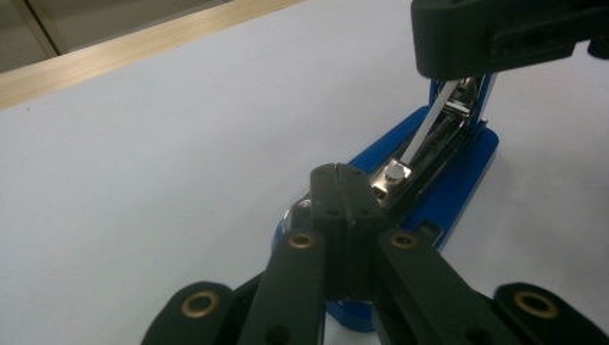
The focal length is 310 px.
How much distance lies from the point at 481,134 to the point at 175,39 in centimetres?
28.8

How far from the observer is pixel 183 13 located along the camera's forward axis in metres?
1.35

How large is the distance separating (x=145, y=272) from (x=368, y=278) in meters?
0.10

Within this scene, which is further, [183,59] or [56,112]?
[183,59]

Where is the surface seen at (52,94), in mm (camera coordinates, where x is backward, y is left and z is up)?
(-207, 169, 53)

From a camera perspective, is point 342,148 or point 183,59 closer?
point 342,148

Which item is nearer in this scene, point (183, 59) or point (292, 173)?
point (292, 173)

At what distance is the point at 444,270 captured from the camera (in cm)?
6.1

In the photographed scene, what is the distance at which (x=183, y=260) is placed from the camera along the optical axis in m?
0.13

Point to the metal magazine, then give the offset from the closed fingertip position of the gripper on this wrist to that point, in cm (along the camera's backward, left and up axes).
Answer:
(422, 154), offset (-0.9, -3.7, 1.5)

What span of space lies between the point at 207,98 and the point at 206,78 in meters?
0.03

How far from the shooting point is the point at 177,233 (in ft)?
0.46

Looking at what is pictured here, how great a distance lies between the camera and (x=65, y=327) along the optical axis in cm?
11.3

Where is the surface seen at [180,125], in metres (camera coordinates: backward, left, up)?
(-0.189, 0.075, 0.028)

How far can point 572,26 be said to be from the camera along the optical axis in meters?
0.08

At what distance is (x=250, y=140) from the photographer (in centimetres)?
18.1

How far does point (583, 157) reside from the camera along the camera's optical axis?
0.578ft

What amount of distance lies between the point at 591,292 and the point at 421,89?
146mm
